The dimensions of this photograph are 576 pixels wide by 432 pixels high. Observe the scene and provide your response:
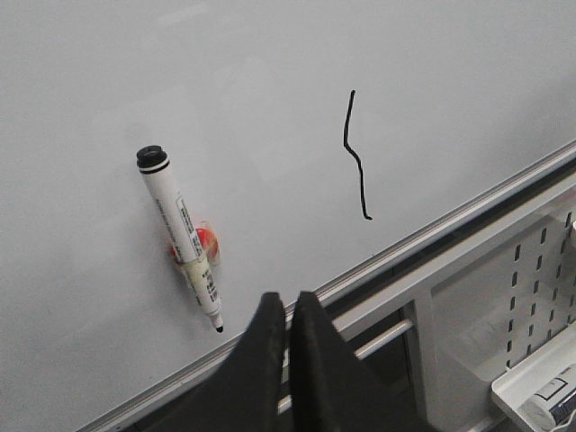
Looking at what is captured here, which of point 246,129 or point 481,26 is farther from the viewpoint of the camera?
point 481,26

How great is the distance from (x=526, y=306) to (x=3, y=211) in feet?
1.85

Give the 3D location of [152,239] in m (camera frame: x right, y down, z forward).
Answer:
(-0.079, 0.024, 0.259)

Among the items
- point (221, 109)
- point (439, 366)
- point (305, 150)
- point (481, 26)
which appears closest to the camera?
point (221, 109)

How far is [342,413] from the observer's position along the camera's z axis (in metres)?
0.07

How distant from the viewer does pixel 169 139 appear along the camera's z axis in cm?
23.9

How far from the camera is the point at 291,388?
10.3 centimetres

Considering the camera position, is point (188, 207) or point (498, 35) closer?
point (188, 207)

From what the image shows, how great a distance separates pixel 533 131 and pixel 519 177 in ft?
0.15

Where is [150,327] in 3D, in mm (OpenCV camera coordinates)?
(-89, 83, 287)

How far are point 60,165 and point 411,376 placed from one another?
0.44m

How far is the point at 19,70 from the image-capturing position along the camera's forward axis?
0.20 m

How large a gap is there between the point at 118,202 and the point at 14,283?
67mm

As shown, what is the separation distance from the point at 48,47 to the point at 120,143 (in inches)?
2.08

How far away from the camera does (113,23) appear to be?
204 millimetres

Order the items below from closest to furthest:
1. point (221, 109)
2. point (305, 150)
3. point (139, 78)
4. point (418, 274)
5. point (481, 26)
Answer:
1. point (139, 78)
2. point (221, 109)
3. point (305, 150)
4. point (481, 26)
5. point (418, 274)

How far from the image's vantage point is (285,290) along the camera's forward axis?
0.33 meters

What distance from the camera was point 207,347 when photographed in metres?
0.32

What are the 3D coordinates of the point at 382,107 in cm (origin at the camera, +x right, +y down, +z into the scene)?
(6.3, -6.0, 29.7)

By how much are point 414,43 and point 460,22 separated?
1.52 inches

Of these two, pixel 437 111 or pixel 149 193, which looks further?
pixel 437 111

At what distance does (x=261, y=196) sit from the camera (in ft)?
0.93

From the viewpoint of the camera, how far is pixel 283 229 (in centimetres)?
30.3
